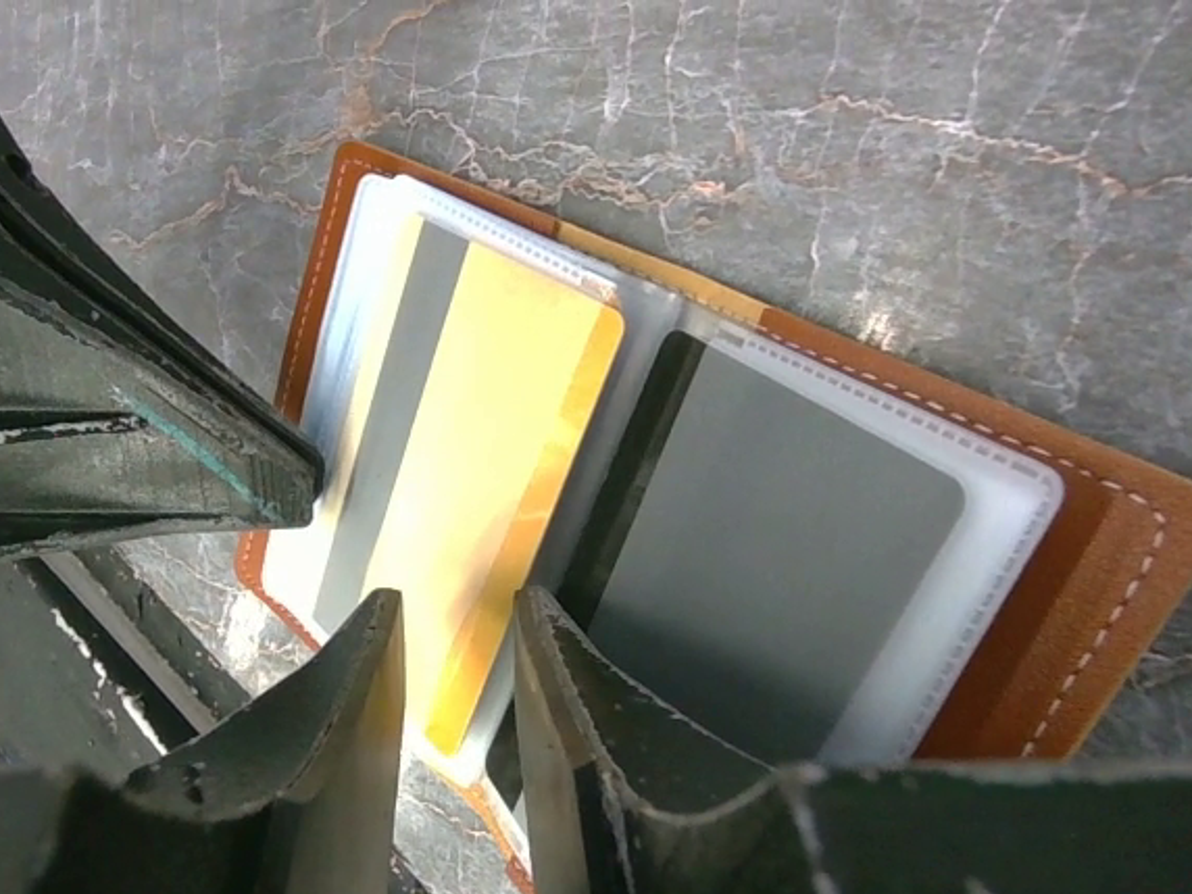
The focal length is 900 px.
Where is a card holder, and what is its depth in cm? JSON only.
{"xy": [1124, 551], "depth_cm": 10.1}
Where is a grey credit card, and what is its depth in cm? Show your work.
Pixel: (767, 522)
Endpoints: (605, 482), (889, 635)
Span in the image = √((889 − 605)² + (635 − 482)²) = 323 px
Actual span ≈ 4.6 cm
Distance from the camera = focal length × actual span ÷ span in the image = 900 × 4.6 ÷ 323 = 12.8 cm
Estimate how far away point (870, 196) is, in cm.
12.4
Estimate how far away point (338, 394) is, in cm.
18.0
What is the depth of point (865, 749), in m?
0.110
